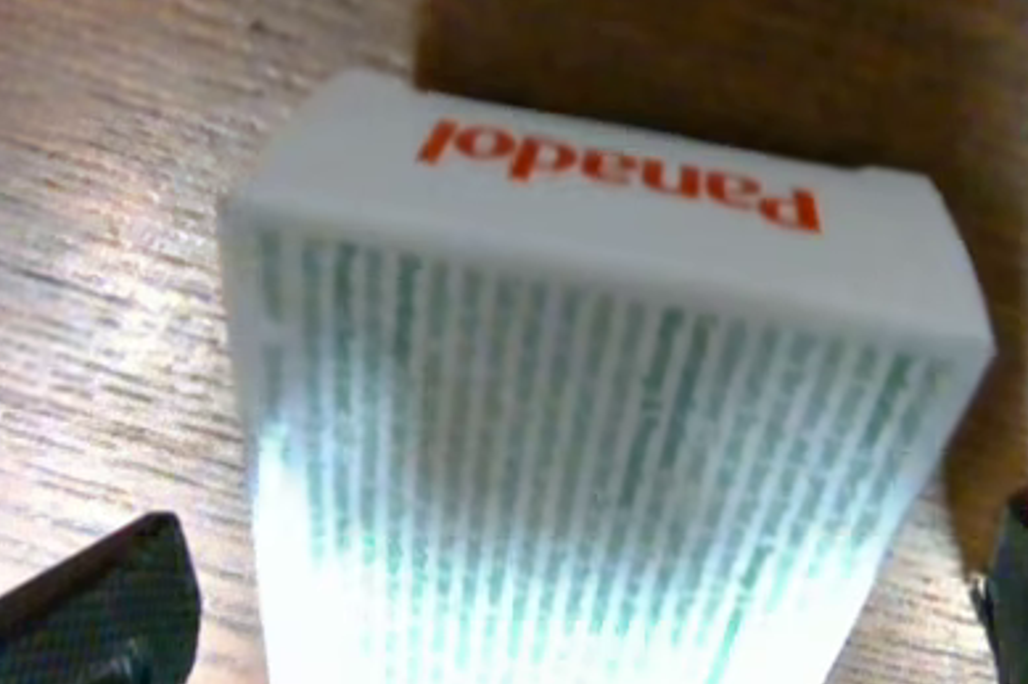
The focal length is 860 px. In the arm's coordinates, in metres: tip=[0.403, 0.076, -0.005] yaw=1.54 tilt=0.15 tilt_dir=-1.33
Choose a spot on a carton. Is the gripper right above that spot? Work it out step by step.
Carton: at (598, 410)
Where the gripper would land: (591, 556)
Offset right in the picture ≈ 0.003 m
Offset up in the picture ≈ 0.034 m
Picture right, in the arm's axes = (cos(yaw), sin(yaw)) = (cos(1.54), sin(1.54)) = (0.031, 1.000)
Picture up, in the arm's axes = (-sin(yaw), cos(yaw)) = (-1.000, 0.031)
Move = offset right × picture right + offset up × picture up = 0.003 × (0.031, 1.000) + 0.034 × (-1.000, 0.031) = (-0.034, 0.004) m
New position = tip + move = (0.403, 0.076) + (-0.034, 0.004) = (0.369, 0.080) m
Length of the move = √((-0.034)² + 0.004²) = 0.034 m
Lined up (within 0.02 m)? 0.034 ≥ 0.02, so no
